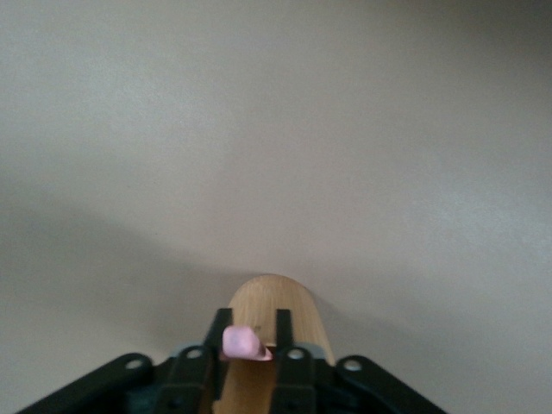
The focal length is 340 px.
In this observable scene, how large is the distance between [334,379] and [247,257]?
0.607 feet

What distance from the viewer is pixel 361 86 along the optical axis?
27.8 cm

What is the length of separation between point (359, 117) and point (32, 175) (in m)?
0.284

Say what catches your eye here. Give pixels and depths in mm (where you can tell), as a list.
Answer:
- chopstick (243, 342): 123 mm
- tan cup (272, 337)

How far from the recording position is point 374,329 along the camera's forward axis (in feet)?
0.969

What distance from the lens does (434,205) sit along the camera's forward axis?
0.286 metres

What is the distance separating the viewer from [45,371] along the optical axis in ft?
0.983

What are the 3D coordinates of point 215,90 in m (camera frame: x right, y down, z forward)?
(-0.053, -0.098, 0.278)

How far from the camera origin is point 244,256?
0.290 meters

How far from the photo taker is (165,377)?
0.357ft

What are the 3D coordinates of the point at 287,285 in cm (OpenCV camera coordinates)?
(0.8, 6.3, 27.3)

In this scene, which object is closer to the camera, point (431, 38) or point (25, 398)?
point (431, 38)

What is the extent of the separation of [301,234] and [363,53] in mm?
159

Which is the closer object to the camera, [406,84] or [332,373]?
[332,373]

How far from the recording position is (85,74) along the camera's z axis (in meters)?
0.278

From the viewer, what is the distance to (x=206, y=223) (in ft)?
0.944

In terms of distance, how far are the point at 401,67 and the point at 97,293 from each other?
326 millimetres

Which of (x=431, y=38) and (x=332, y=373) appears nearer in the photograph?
(x=332, y=373)
